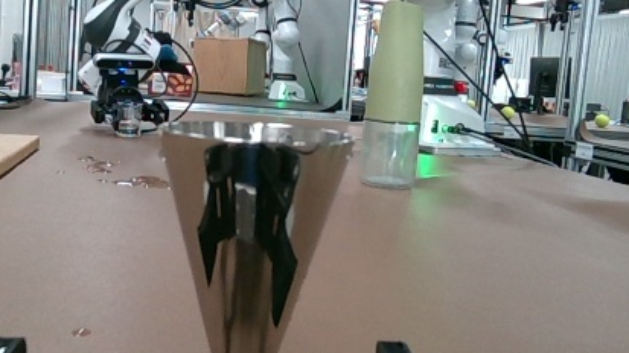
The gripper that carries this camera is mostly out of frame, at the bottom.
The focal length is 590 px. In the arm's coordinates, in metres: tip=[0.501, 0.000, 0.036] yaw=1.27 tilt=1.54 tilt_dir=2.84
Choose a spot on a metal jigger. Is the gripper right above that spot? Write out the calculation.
Metal jigger: pixel (255, 186)
Going straight down, the gripper lands at: (203, 351)
Error right in the image: about 0.010 m
Error up in the image: about -0.036 m (as if seen from straight overhead; perspective puts the point's pixel above the landing spot)
Image right, in the arm's axes = (cos(yaw), sin(yaw)) = (cos(1.27), sin(1.27)) = (0.296, 0.955)
Image up, in the arm's axes = (-sin(yaw), cos(yaw)) = (-0.955, 0.296)
Move = error right * image right + error up * image up = 0.010 * (0.296, 0.955) + (-0.036) * (-0.955, 0.296) = (0.037, -0.001) m
Goal = tip + move = (0.501, 0.000) + (0.037, -0.001) = (0.538, -0.001) m
Length of the move = sqrt(0.037^2 + (-0.001)^2) = 0.037 m
Lined up (within 0.02 m)? 0.037 >= 0.02, so no
